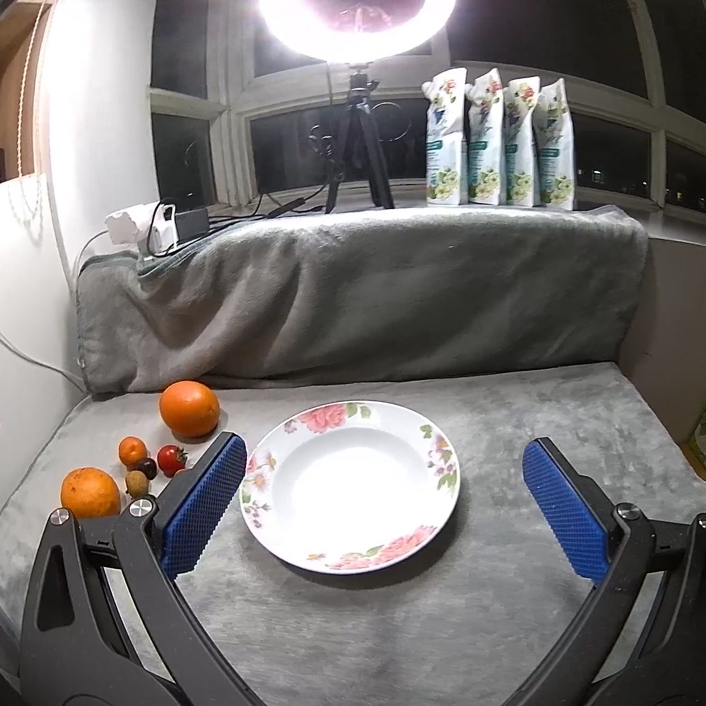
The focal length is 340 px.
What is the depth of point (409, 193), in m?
1.004
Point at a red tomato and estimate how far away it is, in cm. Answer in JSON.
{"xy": [172, 456], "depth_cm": 27.9}
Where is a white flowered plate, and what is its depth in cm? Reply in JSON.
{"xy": [350, 486], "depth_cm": 27.0}
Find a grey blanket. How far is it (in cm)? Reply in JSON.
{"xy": [407, 292], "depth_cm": 35.7}
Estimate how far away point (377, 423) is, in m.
0.316
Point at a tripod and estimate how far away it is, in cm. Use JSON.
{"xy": [359, 118], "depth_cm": 36.7}
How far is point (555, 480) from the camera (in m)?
0.086
